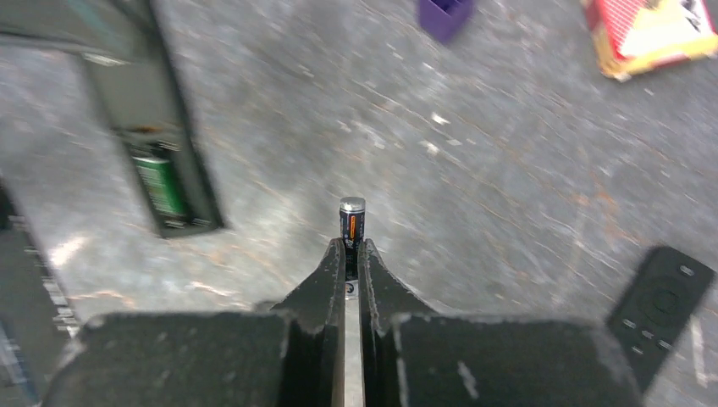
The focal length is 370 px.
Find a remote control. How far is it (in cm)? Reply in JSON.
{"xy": [649, 318], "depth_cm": 24.1}
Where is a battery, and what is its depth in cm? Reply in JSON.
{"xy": [156, 169], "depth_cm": 16.8}
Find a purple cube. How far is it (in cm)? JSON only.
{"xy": [439, 25], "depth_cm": 27.7}
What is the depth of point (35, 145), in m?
0.348
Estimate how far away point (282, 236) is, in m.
0.299
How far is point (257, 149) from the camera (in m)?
0.312
